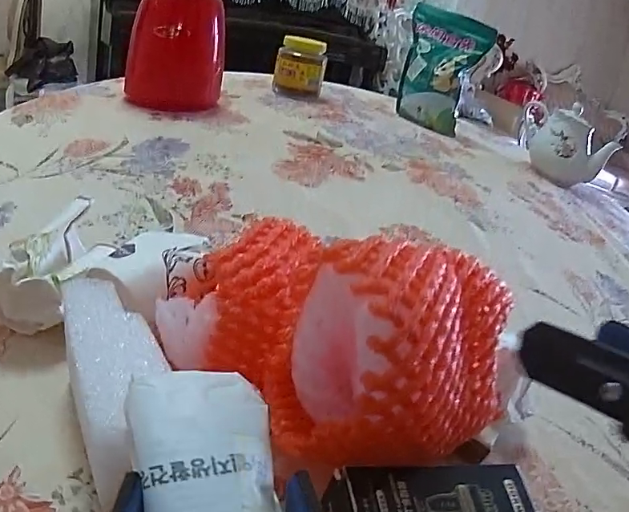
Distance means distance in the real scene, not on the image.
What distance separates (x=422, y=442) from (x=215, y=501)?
87 millimetres

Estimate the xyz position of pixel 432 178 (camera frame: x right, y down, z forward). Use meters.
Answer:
(0.155, -0.105, 0.635)

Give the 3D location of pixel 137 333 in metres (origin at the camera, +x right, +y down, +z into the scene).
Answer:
(-0.068, 0.029, 0.181)

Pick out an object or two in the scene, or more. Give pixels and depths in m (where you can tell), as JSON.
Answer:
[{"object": "orange foam net", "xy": [348, 351]}, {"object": "white foam block", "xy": [106, 384], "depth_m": 0.153}]

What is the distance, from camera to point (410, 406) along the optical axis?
14.9cm

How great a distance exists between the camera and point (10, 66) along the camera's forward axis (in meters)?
1.992

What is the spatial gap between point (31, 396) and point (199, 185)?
27.4 cm

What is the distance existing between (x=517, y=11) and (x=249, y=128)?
411.9 centimetres

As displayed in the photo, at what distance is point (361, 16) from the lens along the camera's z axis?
8.802 ft

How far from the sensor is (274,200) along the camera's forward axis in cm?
44.2

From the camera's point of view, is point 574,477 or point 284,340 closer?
point 284,340

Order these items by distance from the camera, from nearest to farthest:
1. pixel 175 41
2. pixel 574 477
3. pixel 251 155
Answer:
1. pixel 574 477
2. pixel 251 155
3. pixel 175 41

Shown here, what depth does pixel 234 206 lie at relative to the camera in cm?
41.4

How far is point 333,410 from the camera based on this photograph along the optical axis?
0.158 metres

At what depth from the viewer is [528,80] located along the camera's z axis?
145.08 inches

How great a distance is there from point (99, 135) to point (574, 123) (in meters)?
0.830

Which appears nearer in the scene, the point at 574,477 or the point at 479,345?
the point at 479,345

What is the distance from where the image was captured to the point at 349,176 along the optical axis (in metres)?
0.548
